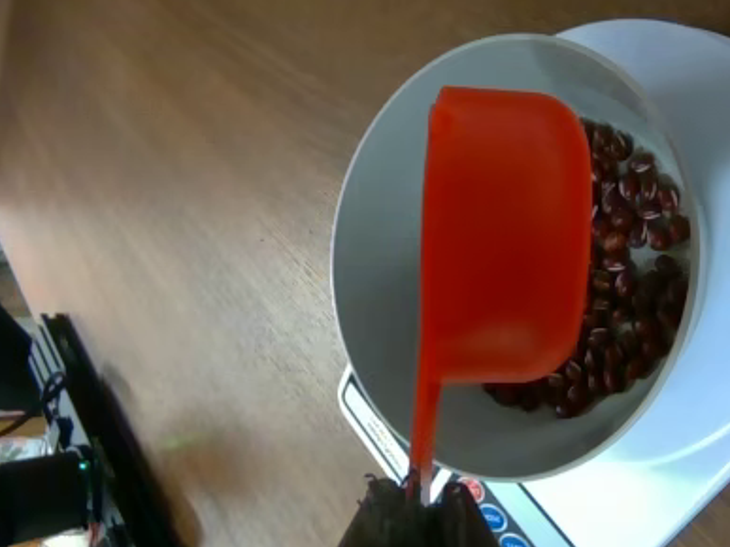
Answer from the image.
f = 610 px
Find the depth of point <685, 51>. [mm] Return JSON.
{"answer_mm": 167}
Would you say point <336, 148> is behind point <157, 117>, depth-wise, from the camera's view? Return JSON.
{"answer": false}
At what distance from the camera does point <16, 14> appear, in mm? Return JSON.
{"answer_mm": 802}
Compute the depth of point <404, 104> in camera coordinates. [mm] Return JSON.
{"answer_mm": 189}
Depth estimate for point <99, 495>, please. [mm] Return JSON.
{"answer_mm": 500}
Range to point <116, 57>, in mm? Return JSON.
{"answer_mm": 572}
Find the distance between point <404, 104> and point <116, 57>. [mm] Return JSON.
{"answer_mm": 469}
